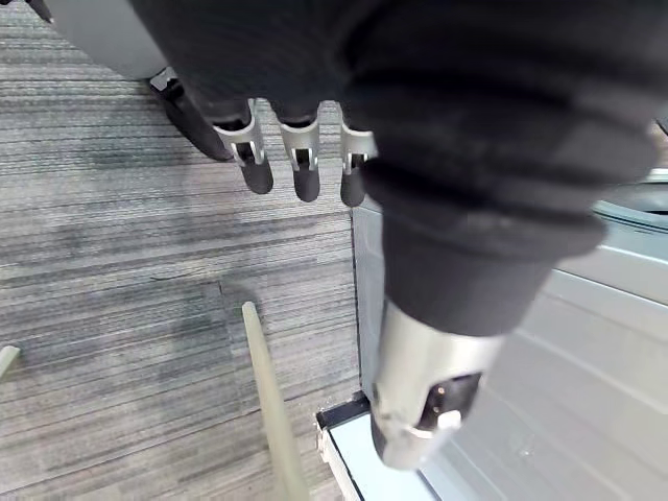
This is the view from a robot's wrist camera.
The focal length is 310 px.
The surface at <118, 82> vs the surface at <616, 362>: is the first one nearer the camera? nope
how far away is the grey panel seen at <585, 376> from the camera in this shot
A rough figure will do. 23 centimeters
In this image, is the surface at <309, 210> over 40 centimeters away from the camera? yep
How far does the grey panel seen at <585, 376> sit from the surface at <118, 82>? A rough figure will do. 63 centimeters
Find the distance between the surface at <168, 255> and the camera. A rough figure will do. 51 centimeters
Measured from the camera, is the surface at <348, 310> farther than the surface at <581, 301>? yep
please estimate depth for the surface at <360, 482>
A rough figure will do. 59 centimeters
